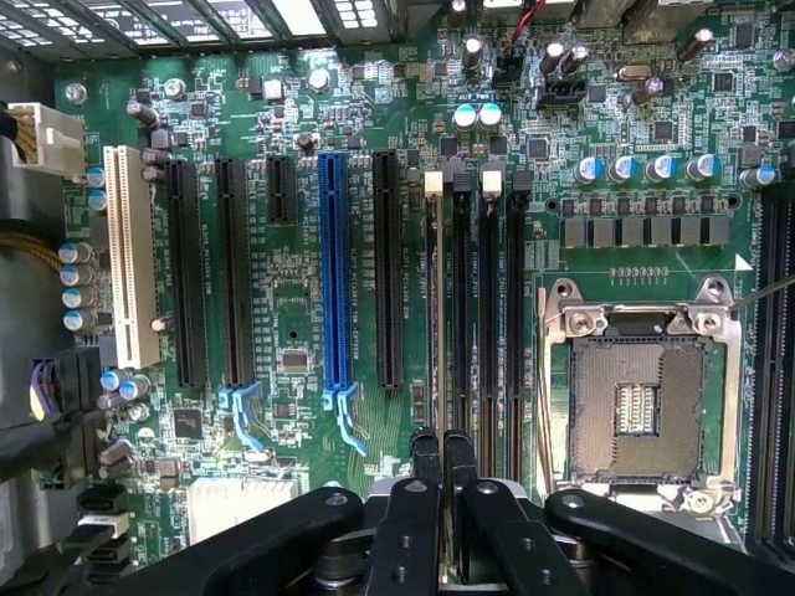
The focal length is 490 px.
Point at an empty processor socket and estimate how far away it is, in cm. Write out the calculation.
Location: (640, 405)
Edges: (638, 479), (641, 337)
Size in pixels = sqrt((641 - 638)^2 + (479 - 337)^2) = 142 px
Actual size ≈ 5.6 cm
Depth = focal length * actual size / size in pixels = 490 * 5.6 / 142 = 19.3 cm
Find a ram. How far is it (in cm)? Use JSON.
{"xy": [439, 312], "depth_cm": 19.0}
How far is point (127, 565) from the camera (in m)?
0.212
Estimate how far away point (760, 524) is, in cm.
18.8
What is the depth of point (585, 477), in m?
0.192
